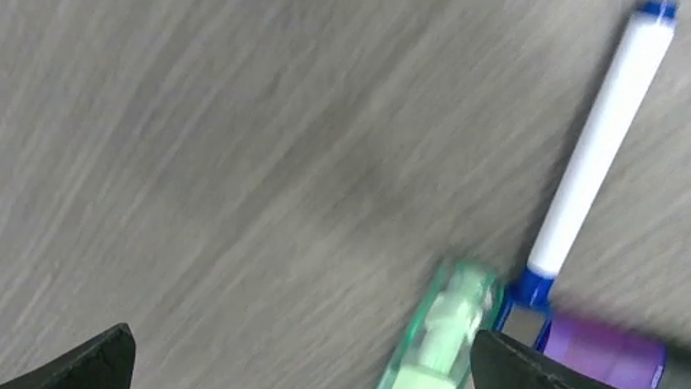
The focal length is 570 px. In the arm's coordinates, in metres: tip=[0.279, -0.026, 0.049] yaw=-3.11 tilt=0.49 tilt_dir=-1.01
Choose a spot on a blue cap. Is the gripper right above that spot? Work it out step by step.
Blue cap: at (662, 7)
Spot straight below the gripper: (339, 272)
Offset right in the image ≈ 0.075 m
Offset up in the image ≈ 0.079 m
Image right, in the arm's axes = (cos(yaw), sin(yaw)) = (cos(-3.11), sin(-3.11)) = (-1.000, -0.032)
Image up, in the arm's axes = (-sin(yaw), cos(yaw)) = (0.032, -1.000)
Move = offset right · image right + offset up · image up = 0.075 · (-1.000, -0.032) + 0.079 · (0.032, -1.000) = (-0.072, -0.081) m
New position = tip + move = (0.279, -0.026) + (-0.072, -0.081) = (0.207, -0.107) m
Length of the move = √((-0.072)² + (-0.081)²) = 0.108 m
Lined up (within 0.02 m)? 0.108 ≥ 0.02, so no
